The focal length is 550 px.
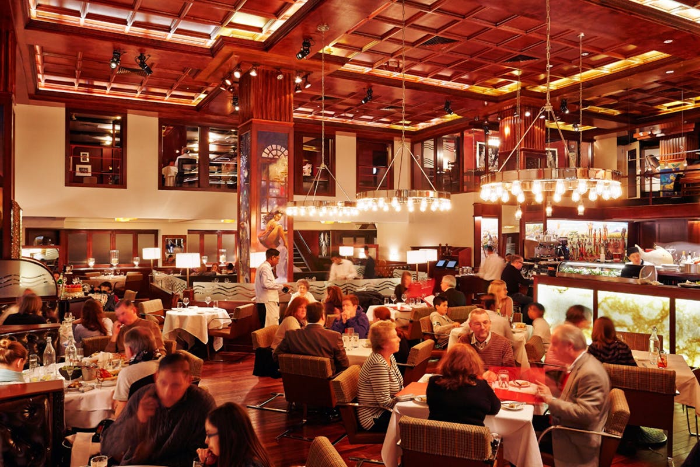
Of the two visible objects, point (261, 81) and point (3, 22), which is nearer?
point (3, 22)

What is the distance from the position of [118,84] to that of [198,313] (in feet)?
21.6

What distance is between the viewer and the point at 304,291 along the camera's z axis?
8078 mm

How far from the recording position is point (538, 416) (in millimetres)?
4434

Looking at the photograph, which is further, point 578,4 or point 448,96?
point 448,96

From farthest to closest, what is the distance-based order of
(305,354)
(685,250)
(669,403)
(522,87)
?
1. (685,250)
2. (522,87)
3. (305,354)
4. (669,403)

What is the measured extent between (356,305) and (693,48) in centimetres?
681

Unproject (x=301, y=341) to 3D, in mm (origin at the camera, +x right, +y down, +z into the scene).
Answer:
(-461, 1032, 5250)

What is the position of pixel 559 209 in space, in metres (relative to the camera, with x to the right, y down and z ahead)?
(5.78, -0.67, 15.09)

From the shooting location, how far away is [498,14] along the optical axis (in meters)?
8.11

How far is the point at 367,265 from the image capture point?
12.8 meters

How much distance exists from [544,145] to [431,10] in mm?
6048

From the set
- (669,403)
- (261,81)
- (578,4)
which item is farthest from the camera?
(261,81)

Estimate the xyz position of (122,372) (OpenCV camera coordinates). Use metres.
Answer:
(-1.52, 0.93, 3.67)

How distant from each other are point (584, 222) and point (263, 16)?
11.4m

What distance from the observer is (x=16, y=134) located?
41.6 feet

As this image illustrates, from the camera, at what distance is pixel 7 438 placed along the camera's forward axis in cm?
298

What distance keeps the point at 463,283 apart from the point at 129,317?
993 cm

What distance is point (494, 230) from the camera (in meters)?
15.4

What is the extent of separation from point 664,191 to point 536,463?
1343 cm

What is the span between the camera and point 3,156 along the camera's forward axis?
7.54 meters

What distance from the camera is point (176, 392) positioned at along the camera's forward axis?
300 centimetres

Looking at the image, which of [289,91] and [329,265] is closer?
[289,91]
